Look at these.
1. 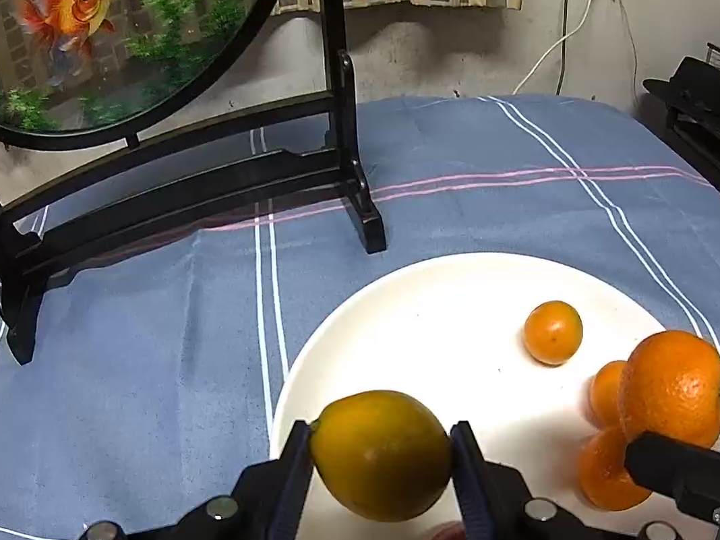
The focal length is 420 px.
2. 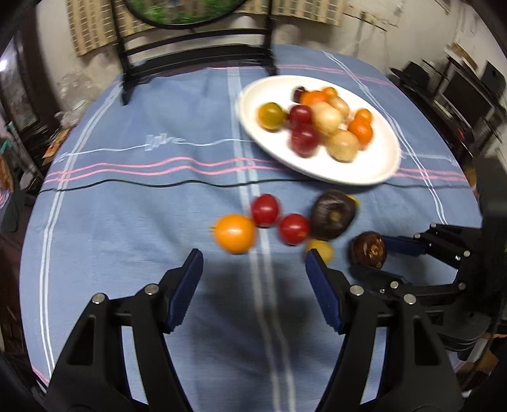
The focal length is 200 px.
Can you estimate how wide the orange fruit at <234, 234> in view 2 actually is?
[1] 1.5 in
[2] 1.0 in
1
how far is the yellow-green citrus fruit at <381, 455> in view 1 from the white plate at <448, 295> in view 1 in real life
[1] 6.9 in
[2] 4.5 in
1
